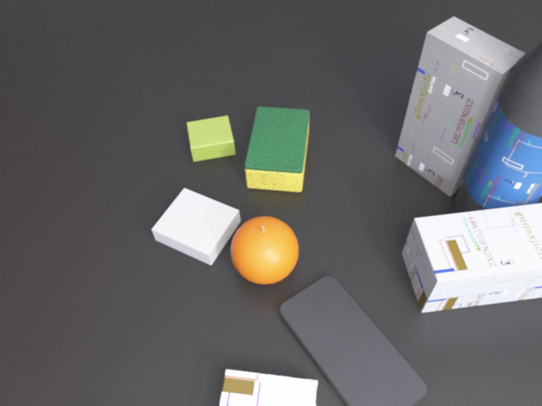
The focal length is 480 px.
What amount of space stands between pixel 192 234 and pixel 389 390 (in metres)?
0.248

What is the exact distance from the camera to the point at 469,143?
500 mm

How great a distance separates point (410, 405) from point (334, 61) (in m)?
0.498

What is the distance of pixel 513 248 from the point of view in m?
0.447

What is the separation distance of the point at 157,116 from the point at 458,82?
39.2 centimetres

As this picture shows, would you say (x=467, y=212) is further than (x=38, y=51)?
No

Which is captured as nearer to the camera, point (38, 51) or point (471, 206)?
point (471, 206)

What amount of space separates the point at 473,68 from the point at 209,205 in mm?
301

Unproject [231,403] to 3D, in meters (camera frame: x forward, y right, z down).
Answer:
(0.410, -0.034, 0.170)

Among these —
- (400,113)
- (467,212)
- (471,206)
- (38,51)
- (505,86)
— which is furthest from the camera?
(38,51)

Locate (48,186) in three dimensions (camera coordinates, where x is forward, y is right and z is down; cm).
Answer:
(59.7, -27.4, -2.0)

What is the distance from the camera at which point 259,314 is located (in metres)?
0.487

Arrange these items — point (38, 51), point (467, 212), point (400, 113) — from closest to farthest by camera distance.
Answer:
point (467, 212) → point (400, 113) → point (38, 51)

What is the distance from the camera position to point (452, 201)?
0.565m

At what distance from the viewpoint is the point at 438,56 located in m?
0.474

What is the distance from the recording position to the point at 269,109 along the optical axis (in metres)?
0.610

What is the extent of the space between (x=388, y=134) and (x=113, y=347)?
417mm

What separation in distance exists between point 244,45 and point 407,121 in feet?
1.059

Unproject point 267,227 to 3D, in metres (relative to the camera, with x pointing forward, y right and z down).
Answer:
(0.475, -0.004, 0.024)

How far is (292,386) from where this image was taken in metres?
0.417

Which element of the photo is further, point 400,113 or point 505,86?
point 400,113

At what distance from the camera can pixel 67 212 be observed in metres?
0.572

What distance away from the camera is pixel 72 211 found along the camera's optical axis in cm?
57.3
